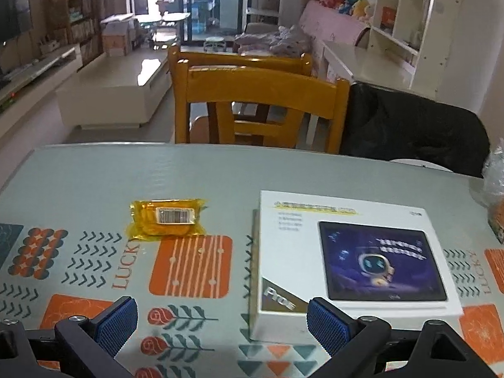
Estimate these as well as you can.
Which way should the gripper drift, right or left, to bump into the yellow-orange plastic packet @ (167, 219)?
Left.

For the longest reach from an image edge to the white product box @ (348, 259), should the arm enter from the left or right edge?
Left.

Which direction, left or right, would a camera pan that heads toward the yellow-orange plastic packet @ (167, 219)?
Left.

